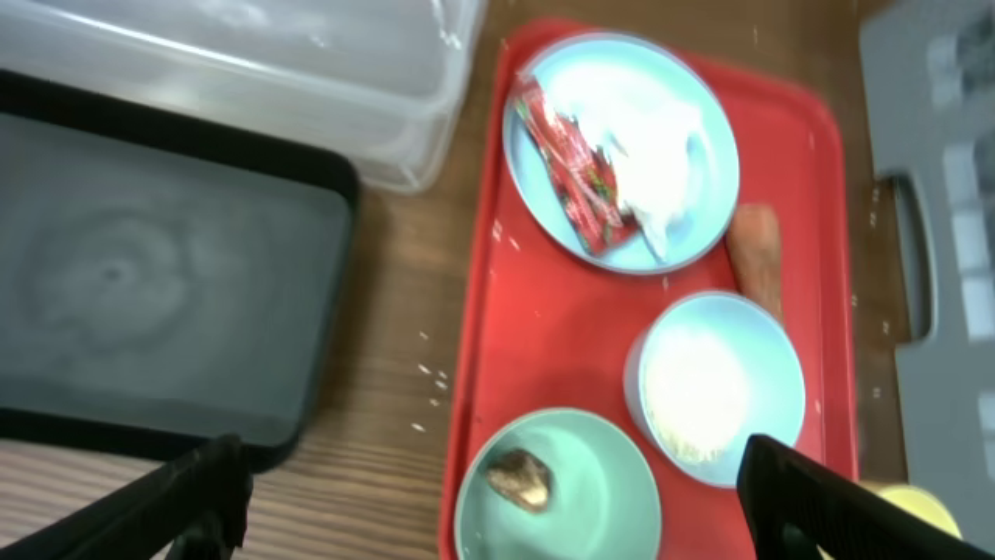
Q1. Between the brown food scrap at (520, 476) and the bowl at (599, 523), which lies closer to the gripper fingers?
(A) the bowl (B) the brown food scrap
A1. B

Q2. Left/right offset of the black tray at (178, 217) with respect to the end effector?
(A) 19.8 centimetres to the left (B) 19.8 centimetres to the right
A2. A

Q3. Approach-axis distance from fingertips to the black tray, please.
(A) 75.8 centimetres (B) 41.2 centimetres (C) 139.5 centimetres (D) 22.4 centimetres
A3. D

